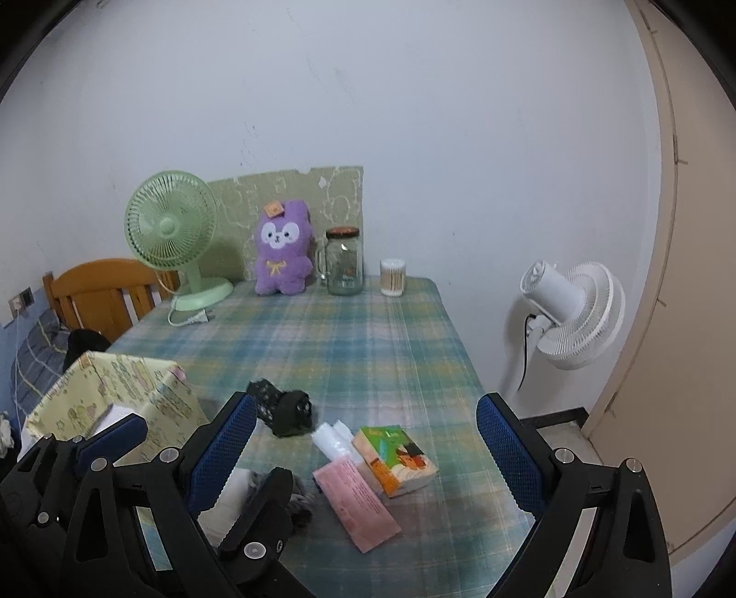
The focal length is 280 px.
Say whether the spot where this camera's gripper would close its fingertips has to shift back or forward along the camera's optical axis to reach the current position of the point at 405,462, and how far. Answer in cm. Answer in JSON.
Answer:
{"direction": "forward", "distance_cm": 9.0}

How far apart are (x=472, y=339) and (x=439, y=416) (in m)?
0.554

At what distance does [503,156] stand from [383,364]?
0.591 meters

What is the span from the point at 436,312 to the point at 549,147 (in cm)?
57.0

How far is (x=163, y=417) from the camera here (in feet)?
0.671

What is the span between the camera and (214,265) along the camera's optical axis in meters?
0.705

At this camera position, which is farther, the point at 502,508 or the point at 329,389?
the point at 329,389

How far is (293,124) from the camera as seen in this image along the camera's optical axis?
0.541 metres

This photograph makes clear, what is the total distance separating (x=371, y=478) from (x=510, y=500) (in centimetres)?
13.7

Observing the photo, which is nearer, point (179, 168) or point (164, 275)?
point (179, 168)

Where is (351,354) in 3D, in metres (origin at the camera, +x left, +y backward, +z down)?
(0.022, -0.426, 0.057)

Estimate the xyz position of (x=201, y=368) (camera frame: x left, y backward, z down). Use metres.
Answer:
(0.261, -0.391, 0.081)

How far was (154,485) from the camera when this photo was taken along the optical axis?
0.050m

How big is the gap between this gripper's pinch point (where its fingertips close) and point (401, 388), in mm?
239

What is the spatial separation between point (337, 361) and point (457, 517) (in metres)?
0.272

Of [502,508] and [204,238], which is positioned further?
[204,238]

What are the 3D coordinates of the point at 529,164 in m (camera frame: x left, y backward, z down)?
(-0.425, -0.570, -0.395)

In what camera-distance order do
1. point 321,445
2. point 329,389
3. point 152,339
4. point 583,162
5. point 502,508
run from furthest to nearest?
1. point 583,162
2. point 152,339
3. point 329,389
4. point 321,445
5. point 502,508

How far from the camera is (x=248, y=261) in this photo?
2.305 feet

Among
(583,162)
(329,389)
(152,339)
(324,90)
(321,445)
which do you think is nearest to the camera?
(321,445)

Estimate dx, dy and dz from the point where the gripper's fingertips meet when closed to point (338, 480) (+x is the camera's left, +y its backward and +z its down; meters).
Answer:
(0.026, -0.098, 0.112)

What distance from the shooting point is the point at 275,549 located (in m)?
0.071

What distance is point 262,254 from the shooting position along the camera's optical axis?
0.604 meters

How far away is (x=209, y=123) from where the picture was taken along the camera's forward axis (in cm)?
51.5

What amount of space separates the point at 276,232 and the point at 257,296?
15.6 cm

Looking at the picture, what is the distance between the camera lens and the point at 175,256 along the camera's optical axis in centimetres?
48.6

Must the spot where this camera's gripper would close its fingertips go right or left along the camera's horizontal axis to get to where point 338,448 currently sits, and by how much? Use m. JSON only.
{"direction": "left", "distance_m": 0.028}
